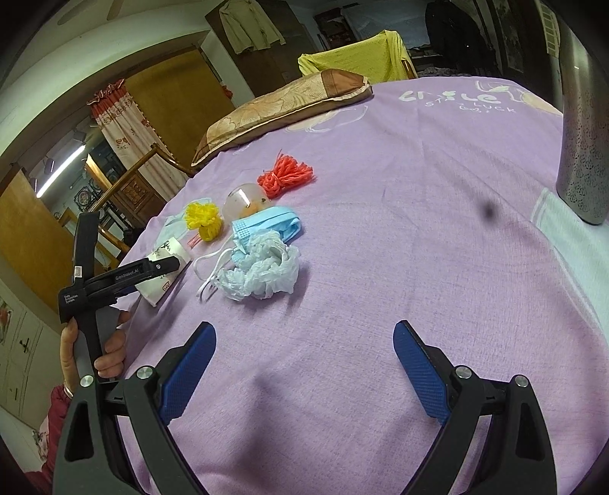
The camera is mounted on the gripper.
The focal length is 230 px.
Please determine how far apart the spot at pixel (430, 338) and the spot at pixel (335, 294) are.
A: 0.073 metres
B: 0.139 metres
A: 0.073 metres
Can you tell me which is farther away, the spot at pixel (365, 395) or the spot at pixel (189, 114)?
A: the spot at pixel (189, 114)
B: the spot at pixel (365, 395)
A: the spot at pixel (189, 114)
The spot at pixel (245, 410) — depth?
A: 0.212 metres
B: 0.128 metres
B: 0.128 metres
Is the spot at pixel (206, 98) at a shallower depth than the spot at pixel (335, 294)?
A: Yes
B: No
B: No
